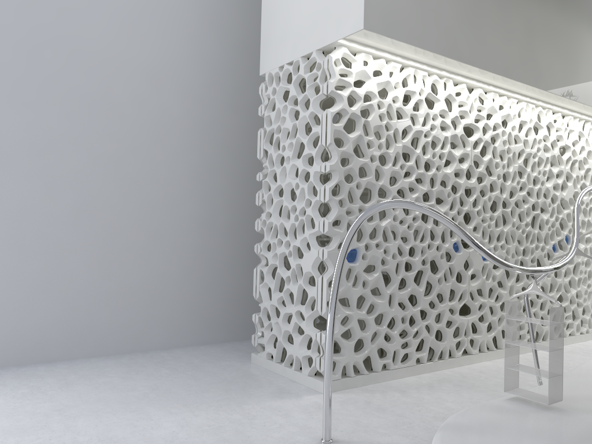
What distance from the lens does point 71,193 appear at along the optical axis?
5428 millimetres

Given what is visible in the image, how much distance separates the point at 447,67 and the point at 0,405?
16.7 feet

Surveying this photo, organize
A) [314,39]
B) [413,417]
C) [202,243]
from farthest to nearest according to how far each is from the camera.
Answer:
[202,243], [314,39], [413,417]

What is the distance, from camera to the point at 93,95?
18.2 feet

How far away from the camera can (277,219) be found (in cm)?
523

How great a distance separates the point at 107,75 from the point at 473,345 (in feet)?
16.7

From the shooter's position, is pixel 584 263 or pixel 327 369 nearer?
pixel 327 369

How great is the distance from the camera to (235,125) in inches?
259

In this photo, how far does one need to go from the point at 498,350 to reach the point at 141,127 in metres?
4.89

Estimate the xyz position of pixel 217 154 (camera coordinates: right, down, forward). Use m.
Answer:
(-0.98, -0.84, 6.42)

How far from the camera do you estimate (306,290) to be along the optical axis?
187 inches

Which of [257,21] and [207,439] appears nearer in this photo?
[207,439]

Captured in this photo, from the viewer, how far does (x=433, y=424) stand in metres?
3.85

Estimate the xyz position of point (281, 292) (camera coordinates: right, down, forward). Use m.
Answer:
(-0.15, 0.71, 5.18)

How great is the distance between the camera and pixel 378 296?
4946 mm

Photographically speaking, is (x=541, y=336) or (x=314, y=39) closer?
(x=314, y=39)

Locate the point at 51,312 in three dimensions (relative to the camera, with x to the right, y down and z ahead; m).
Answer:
(-2.53, 0.94, 5.32)

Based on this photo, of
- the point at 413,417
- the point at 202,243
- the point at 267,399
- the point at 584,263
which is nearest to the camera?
the point at 413,417

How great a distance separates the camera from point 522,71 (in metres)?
5.59

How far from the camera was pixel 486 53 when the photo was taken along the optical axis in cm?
521

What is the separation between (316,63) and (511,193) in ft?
10.2

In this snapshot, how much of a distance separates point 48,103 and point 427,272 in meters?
4.29

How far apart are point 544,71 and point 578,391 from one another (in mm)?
3538
